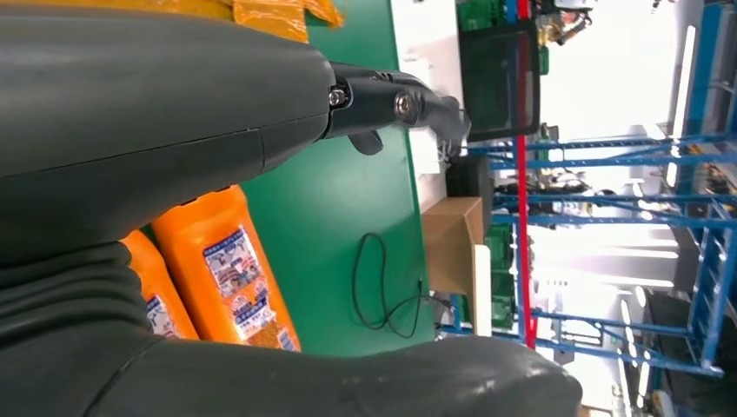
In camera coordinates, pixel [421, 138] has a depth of 35.3 inches.
